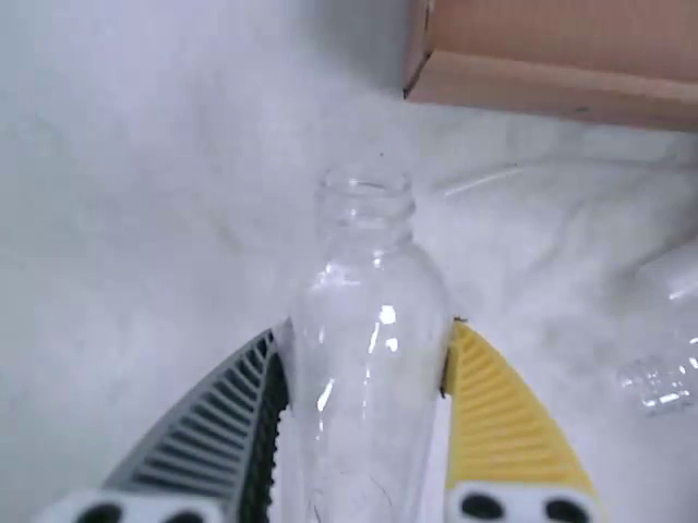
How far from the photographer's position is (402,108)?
16.8cm

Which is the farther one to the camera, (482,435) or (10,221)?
(10,221)

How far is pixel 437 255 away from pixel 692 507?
0.469ft

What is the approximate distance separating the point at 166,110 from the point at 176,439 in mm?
121

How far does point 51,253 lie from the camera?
0.584 ft

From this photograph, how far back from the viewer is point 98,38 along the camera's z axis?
0.165m

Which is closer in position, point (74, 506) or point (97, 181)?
point (74, 506)

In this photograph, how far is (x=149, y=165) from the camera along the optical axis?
172 millimetres

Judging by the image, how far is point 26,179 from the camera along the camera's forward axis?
0.570 ft

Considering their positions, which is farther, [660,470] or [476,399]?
[660,470]

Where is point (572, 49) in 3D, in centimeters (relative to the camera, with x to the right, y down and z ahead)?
(7.3, -7.1, 16.3)

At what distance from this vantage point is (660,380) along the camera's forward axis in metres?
0.183

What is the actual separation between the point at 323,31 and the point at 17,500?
212 millimetres

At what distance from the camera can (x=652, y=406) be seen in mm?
185

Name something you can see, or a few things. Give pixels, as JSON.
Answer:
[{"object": "clear capless plastic bottle", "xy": [365, 263]}]

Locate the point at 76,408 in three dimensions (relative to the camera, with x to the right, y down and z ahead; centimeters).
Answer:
(-10.3, 5.5, 18.7)

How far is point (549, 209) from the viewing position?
17.4cm

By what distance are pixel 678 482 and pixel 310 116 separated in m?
0.196
